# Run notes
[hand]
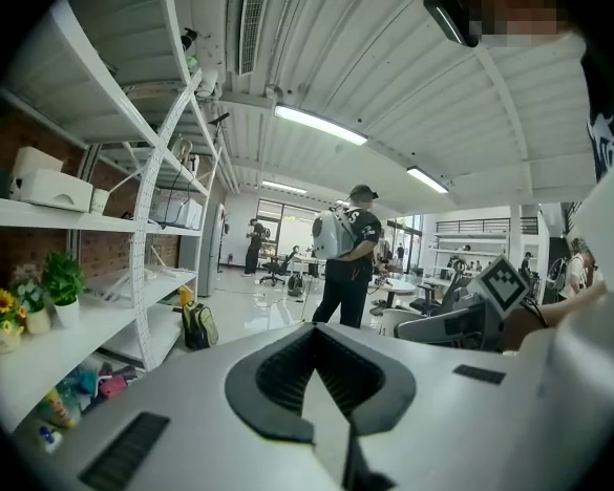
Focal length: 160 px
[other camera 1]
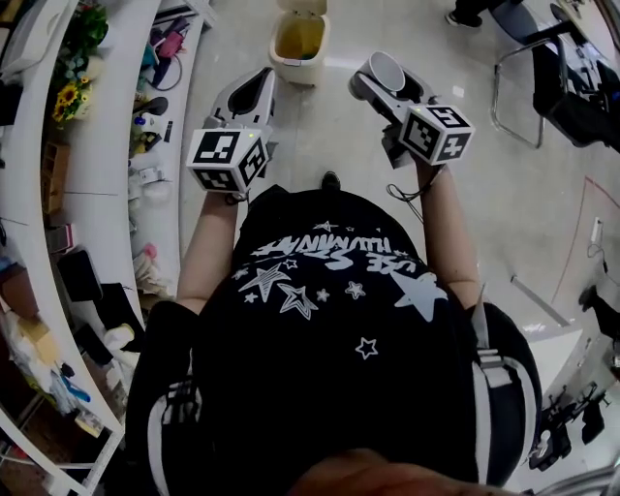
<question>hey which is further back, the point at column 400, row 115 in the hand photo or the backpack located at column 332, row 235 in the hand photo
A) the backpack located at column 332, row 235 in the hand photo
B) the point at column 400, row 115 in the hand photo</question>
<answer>B)</answer>
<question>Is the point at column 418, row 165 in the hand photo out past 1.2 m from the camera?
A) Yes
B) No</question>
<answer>A)</answer>
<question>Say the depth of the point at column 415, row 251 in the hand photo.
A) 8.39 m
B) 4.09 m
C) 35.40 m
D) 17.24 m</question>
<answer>B)</answer>
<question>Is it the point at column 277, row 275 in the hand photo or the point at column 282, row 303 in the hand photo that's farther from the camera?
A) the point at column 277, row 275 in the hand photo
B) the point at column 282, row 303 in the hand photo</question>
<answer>A)</answer>
